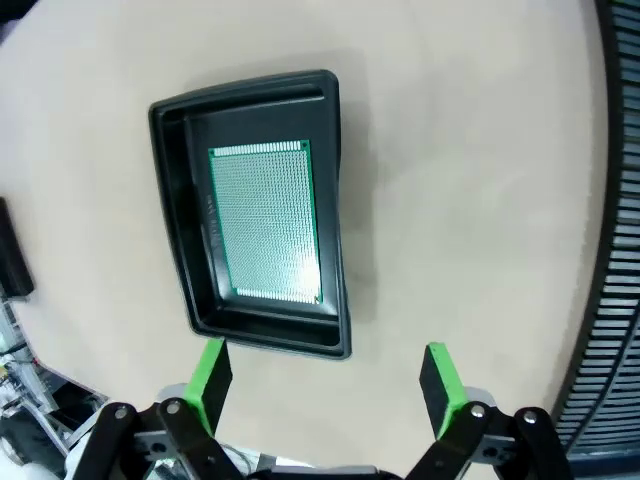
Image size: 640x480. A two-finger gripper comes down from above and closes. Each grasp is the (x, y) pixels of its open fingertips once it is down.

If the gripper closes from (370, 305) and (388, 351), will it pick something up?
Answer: No

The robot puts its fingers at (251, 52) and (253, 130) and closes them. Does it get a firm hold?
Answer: Yes

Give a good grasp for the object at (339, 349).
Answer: [[234, 61], [239, 127]]

